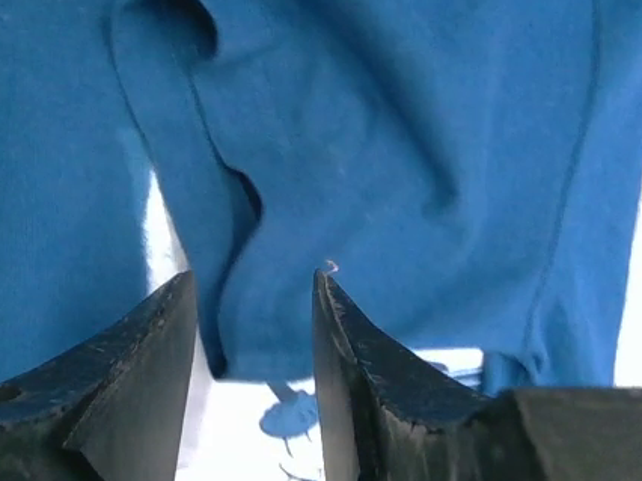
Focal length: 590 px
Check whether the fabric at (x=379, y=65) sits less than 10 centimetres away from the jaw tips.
Yep.
